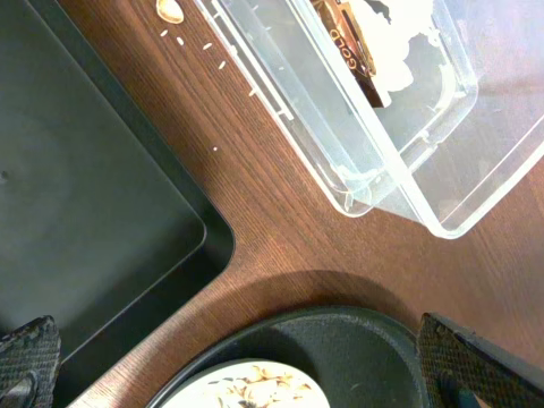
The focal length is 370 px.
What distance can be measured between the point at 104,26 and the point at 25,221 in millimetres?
140

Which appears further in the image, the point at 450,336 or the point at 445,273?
the point at 445,273

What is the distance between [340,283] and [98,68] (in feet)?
0.881

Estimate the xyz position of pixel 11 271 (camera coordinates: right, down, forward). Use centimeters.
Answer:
(-17.4, 4.5, 23.0)

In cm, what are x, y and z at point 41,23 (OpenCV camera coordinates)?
(-14.5, -11.4, 21.8)

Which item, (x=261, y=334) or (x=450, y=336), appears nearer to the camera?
(x=450, y=336)

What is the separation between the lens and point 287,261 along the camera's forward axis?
1.057 feet

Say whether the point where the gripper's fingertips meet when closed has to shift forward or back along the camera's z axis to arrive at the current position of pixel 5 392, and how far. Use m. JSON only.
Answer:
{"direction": "back", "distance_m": 0.026}

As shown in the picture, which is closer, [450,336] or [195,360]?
[450,336]

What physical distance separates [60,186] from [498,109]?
354 millimetres

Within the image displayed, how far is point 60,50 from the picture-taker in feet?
0.736

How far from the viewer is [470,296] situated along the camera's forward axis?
0.433m

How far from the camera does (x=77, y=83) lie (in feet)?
0.759

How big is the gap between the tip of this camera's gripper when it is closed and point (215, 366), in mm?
224

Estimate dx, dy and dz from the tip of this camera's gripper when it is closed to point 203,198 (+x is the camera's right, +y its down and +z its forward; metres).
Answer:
(-0.039, -0.037, 0.161)

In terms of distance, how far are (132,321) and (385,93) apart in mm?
252

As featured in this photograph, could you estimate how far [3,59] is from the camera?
0.696 feet

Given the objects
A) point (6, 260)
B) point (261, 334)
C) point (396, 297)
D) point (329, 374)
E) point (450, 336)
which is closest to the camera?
point (450, 336)

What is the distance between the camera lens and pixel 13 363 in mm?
71

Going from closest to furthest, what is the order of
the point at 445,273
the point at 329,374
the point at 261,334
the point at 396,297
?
1. the point at 261,334
2. the point at 329,374
3. the point at 396,297
4. the point at 445,273

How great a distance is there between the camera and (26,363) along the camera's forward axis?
0.249ft

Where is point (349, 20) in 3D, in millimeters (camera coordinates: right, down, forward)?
(54, -130, 265)

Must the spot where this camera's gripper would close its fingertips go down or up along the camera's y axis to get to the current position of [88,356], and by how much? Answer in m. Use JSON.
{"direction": "down", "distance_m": 0.074}

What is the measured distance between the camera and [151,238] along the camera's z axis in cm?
26.7

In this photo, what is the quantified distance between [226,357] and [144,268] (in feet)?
0.344

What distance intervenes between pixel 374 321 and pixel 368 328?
0.033 feet

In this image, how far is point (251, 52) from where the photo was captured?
27.4 cm
